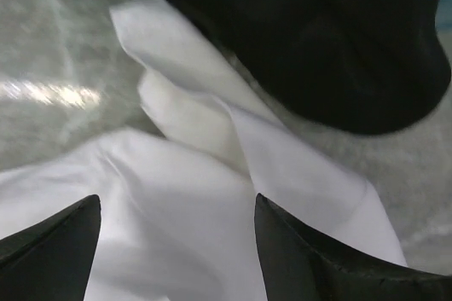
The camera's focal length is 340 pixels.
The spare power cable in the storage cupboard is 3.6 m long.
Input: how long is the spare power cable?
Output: 3.6 m
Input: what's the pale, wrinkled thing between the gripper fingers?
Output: a white cloth, maybe a garment
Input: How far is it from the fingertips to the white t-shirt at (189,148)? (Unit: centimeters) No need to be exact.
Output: 7 centimeters
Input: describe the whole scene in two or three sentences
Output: A crumpled white cloth lies on a glossy grey, marbled surface. A dark rounded object is at the top right, and two dark gripper fingers reach in from the bottom corners. The view is slightly blurry, with a bright reflection on the left.
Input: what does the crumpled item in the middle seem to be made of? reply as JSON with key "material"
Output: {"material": "fabric"}
